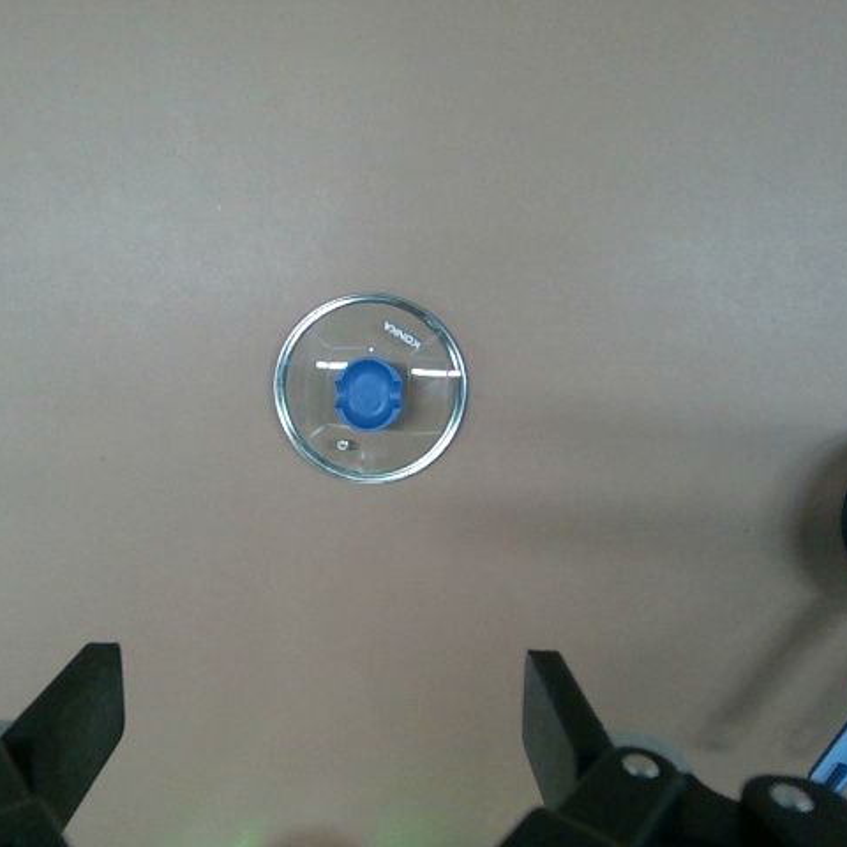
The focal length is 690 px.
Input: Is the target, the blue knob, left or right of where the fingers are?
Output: right
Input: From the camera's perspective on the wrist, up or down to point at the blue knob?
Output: up
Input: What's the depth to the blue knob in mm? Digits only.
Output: 565
